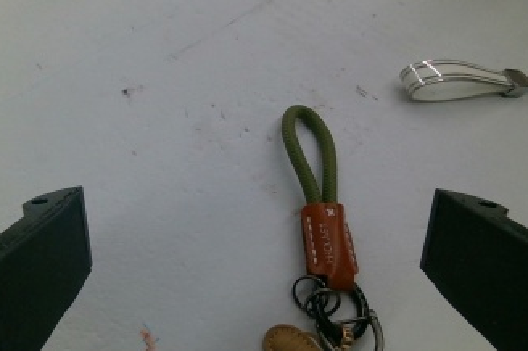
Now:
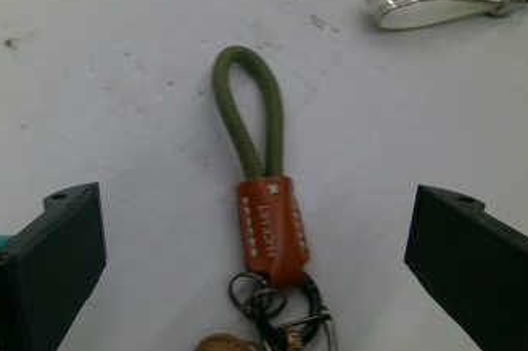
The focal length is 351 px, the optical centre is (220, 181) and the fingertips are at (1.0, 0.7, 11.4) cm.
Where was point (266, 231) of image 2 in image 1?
[325, 243]
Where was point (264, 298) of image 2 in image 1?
[323, 297]
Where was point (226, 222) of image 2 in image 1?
[290, 238]
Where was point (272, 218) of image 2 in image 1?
[330, 234]
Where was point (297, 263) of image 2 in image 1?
[348, 273]
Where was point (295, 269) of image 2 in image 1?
[347, 278]
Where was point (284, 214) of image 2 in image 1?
[339, 233]
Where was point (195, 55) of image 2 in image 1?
[265, 110]
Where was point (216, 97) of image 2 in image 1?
[284, 141]
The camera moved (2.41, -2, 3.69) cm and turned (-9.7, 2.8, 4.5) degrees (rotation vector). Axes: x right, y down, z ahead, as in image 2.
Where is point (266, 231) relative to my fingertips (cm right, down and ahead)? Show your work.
Match in image 1: (325, 243)
Lens distortion: small
Corrected for the turn = (325, 243) rotated by (9.7, -2.8, -4.5) degrees = (307, 175)
Shift in y = 175 - 231 = -56 px
Pixels from centre = 175 - 181 = -6 px
Depth = (focal length * move down - pixels from centre * move ahead) / shift = (351 * (-2) - (-6) * 3.69) / (-56) = (-702 - (-22.14)) / (-56) = -679.86 / (-56) = 12.1 cm
Right of the camera = (x - centre x) * depth / focal length = (266 - 220) * 12.1 / 351 = 1.6 cm
Down from the camera = (y - centre y) * depth / focal length = (231 - 181) * 12.1 / 351 = 1.7 cm
From the fingertips = (right, down, depth) - fingertips = (1.6, 1.7, 12.1) - (1.0, 0.7, 11.4) = (0.6, 1.0, 0.7) cm
Between the fingers? maybe
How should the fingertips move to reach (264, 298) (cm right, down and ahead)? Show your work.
Match in image 1: (323, 297)
Lens distortion: small
Corrected for the turn = (323, 297) rotated by (9.7, -2.8, -4.5) degrees = (307, 226)
Shift in y = 226 - 298 = -72 px
Pixels from centre = 226 - 181 = 45 px
Depth = (focal length * move down - pixels from centre * move ahead) / shift = (351 * (-2) - 45 * 3.69) / (-72) = (-702 - 166.05) / (-72) = -868.05 / (-72) = 12.1 cm
Right of the camera = (x - centre x) * depth / focal length = (264 - 220) * 12.1 / 351 = 1.5 cm
Down from the camera = (y - centre y) * depth / focal length = (298 - 181) * 12.1 / 351 = 4.0 cm
From the fingertips = (right, down, depth) - fingertips = (1.5, 4.0, 12.1) - (1.0, 0.7, 11.4) = (0.5, 3.3, 0.7) cm
Between the fingers? no
